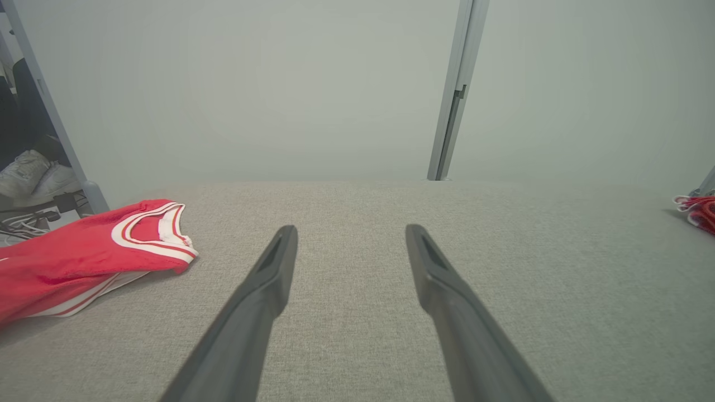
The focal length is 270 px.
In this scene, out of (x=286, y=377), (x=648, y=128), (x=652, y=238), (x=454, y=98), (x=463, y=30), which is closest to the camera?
(x=286, y=377)

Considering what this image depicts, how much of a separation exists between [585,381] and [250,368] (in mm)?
259

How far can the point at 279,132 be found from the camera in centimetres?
71.5

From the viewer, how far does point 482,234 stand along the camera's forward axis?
34.4 cm

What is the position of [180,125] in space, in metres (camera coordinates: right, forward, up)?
(-0.450, 0.684, 0.225)

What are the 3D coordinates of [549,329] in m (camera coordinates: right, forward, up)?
(0.168, 0.233, -0.101)

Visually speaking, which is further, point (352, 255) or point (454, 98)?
point (454, 98)

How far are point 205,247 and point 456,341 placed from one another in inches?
12.42

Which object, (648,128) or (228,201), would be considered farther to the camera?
(648,128)

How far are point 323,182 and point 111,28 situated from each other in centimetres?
59.5

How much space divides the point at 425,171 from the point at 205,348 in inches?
31.68

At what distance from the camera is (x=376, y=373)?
200 millimetres

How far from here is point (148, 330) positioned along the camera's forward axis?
22.1 cm

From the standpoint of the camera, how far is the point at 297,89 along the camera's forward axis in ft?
2.183

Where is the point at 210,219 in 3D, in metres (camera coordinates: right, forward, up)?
(-0.196, 0.365, -0.007)

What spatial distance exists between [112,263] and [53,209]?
1221 millimetres

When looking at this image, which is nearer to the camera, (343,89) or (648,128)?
(343,89)

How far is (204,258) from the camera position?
11.61 inches

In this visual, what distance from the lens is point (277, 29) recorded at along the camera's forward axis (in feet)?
1.957

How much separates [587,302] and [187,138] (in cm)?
84.8

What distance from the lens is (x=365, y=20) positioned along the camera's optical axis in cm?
60.2

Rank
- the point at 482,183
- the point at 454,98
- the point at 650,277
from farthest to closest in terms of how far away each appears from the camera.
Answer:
the point at 454,98 → the point at 482,183 → the point at 650,277

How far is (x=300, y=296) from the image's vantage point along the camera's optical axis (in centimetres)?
25.3
